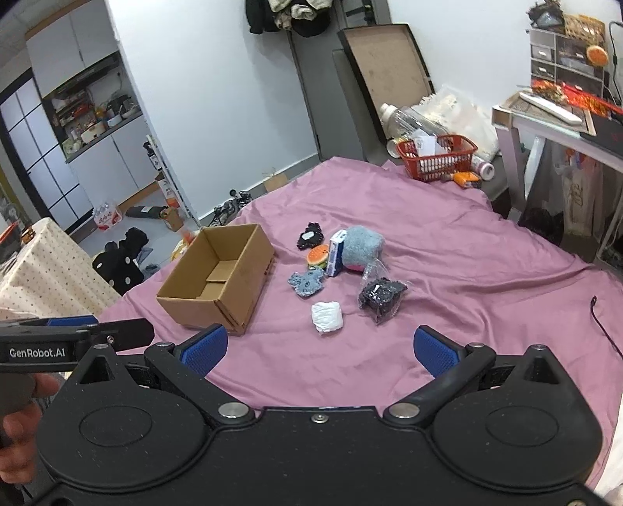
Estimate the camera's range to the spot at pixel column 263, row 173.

176.7 centimetres

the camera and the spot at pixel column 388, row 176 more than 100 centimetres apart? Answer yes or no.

no

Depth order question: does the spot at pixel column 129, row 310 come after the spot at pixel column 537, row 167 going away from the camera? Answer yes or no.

no

